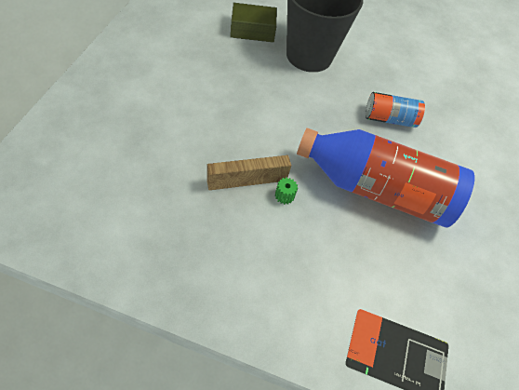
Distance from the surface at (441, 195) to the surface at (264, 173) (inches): 6.8
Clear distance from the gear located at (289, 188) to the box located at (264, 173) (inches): 0.3
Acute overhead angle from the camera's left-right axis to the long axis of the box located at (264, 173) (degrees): 12
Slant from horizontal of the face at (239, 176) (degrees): 89
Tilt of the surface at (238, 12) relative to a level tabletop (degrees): 0
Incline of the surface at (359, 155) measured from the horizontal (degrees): 30
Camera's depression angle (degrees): 58
